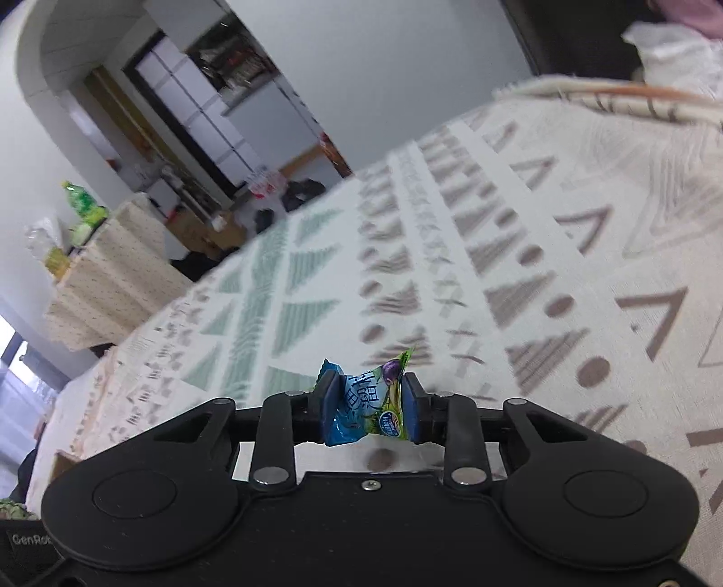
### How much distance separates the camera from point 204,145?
Roughly 107.6in.

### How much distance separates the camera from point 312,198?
Roughly 68.4in.

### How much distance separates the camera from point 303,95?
Roughly 45.0in.

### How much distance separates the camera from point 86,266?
Roughly 26.8in.

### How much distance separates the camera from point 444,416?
Roughly 3.6in.

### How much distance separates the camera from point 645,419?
Roughly 4.0in.

